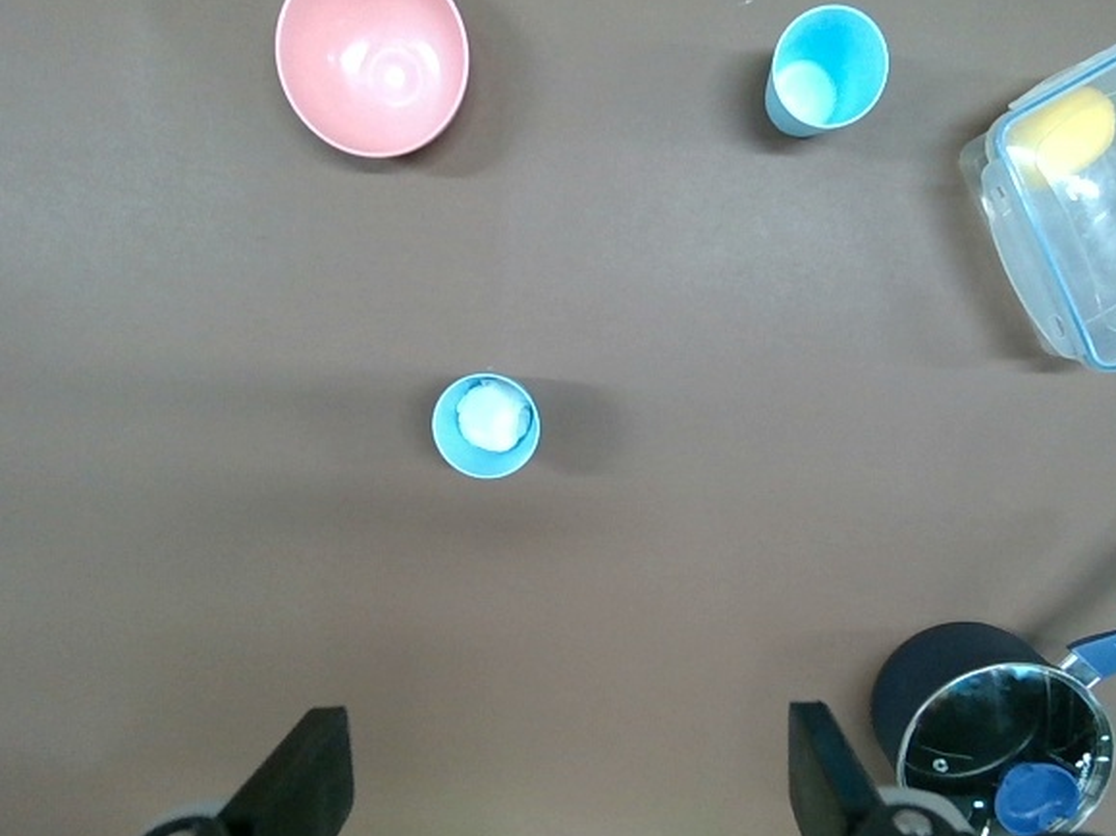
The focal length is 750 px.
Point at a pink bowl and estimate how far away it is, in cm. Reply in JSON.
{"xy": [371, 49], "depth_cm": 54.8}
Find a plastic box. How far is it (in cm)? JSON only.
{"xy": [1099, 180], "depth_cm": 52.6}
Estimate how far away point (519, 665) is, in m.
0.66
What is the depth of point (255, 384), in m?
0.61
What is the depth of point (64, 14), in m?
0.55
